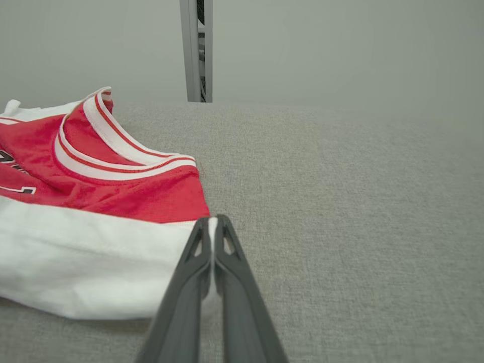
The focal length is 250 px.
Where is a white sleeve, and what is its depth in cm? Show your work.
Location: (82, 263)
Edges: (40, 309), (58, 207)
Span in pixels = √((58 − 40)² + (309 − 207)²) = 104 px
Physical span ≈ 5.1 cm
Distance from the camera = focal length × physical span ÷ span in pixels = 250 × 5.1 ÷ 104 = 12.3 cm
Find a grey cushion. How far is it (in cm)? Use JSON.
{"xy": [376, 207], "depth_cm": 19.8}
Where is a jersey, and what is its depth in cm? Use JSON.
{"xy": [51, 157], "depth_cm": 22.2}
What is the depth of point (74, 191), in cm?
18.4
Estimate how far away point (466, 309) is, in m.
0.141
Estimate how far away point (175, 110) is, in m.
0.340
